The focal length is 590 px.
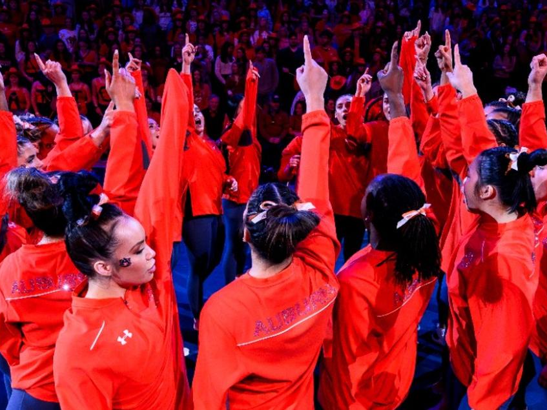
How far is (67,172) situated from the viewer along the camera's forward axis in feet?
7.16

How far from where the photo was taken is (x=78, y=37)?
10.4 meters

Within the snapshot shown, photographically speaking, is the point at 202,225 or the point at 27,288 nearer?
the point at 27,288

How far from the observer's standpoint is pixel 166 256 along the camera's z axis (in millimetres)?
2094

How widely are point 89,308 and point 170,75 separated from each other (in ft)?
2.93

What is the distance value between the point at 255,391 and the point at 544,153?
133 cm

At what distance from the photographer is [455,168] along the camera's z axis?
2958 mm

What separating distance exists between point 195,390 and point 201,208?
8.16ft

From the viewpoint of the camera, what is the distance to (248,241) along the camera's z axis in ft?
6.15

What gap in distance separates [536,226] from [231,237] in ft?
8.21

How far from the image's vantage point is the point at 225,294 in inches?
71.9

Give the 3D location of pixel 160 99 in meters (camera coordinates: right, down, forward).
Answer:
(-1.81, -1.69, 9.44)

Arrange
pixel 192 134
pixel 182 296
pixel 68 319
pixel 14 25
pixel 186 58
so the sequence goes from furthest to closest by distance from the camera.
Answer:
pixel 14 25 > pixel 182 296 > pixel 192 134 > pixel 186 58 > pixel 68 319

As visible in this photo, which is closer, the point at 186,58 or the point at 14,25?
the point at 186,58

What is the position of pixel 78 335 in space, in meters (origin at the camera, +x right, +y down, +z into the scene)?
(-0.57, 0.38, 1.73)

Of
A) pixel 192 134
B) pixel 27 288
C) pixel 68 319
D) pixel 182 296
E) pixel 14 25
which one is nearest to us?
pixel 68 319

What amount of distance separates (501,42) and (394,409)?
1024cm

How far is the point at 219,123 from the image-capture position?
8754 mm

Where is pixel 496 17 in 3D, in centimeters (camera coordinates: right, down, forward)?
(429, -362, 1135)

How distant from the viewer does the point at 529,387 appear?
361 centimetres

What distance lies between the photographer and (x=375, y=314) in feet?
6.82

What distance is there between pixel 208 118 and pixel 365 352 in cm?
733

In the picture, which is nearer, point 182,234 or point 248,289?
point 248,289
